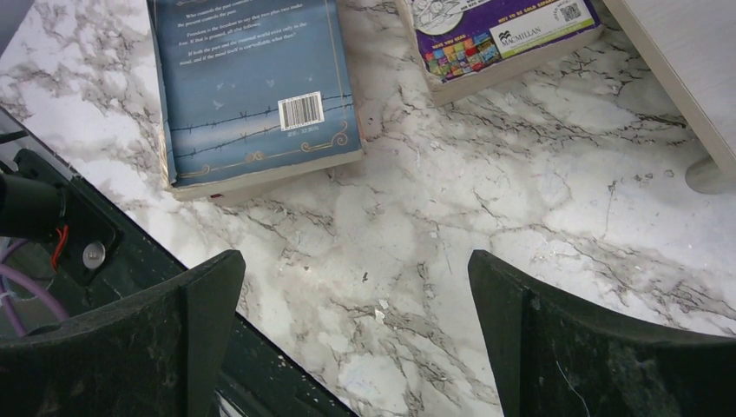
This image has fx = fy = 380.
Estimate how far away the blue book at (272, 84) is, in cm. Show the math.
True size ≈ 13.7 cm
Endpoints: (161, 100), (347, 74)
Apparent size = √((347 - 161)² + (100 - 74)²) = 188 px
Depth = focal length · true size / apparent size = 380 · 13.7 / 188 = 27.7 cm
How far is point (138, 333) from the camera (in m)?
0.080
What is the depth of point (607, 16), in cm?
28.3
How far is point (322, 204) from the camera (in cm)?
33.0
